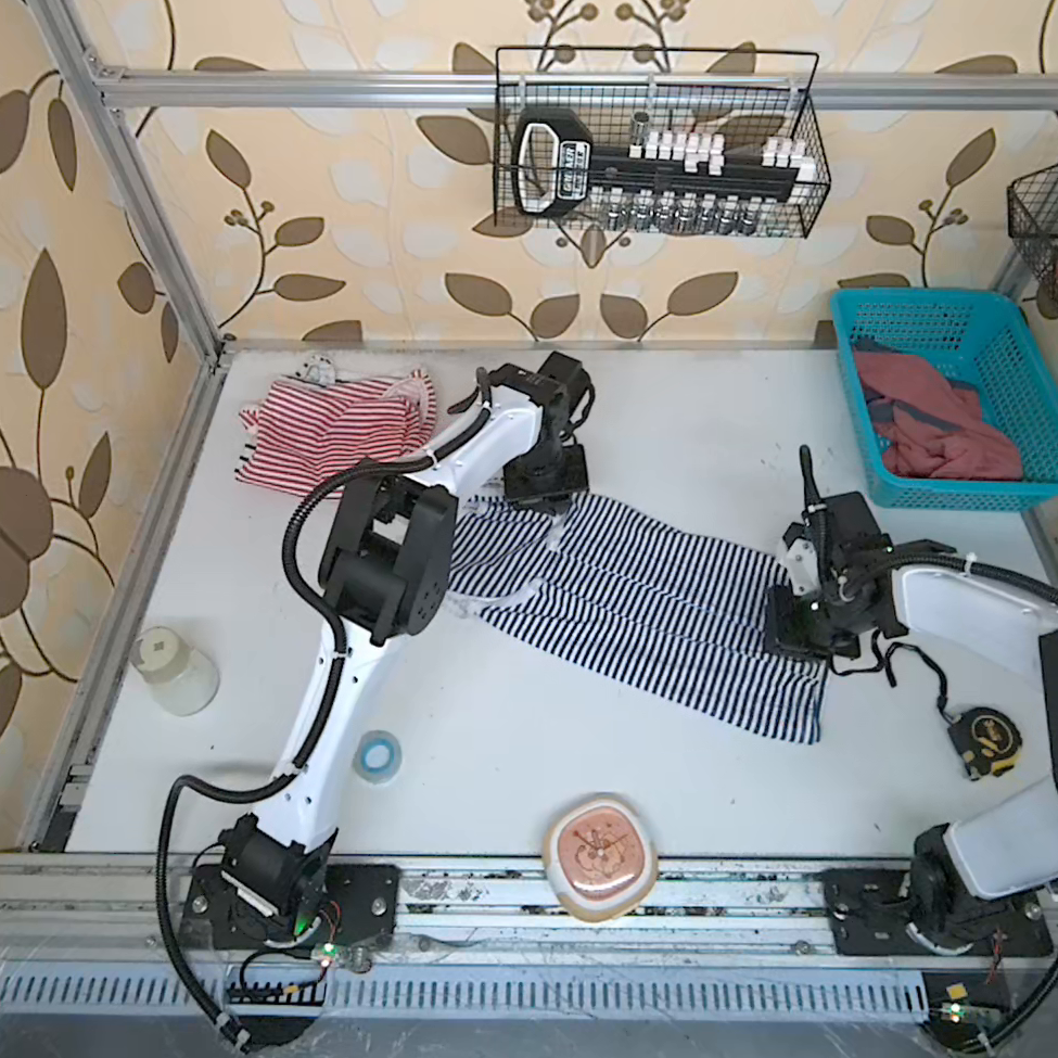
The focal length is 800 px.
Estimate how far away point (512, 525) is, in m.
1.023
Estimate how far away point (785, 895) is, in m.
0.768
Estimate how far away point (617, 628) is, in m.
0.932
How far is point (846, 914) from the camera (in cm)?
74.9
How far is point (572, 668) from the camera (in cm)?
90.9
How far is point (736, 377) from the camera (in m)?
1.203
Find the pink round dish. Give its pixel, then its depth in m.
(601, 858), 0.761 m
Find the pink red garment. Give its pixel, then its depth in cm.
(916, 446), 105.8 cm
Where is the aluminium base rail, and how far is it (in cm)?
(716, 943), 74.6 cm
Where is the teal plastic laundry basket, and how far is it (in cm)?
(961, 406), 113.3 cm
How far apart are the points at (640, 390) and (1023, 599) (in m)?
0.729
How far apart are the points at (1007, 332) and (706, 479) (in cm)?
48.7
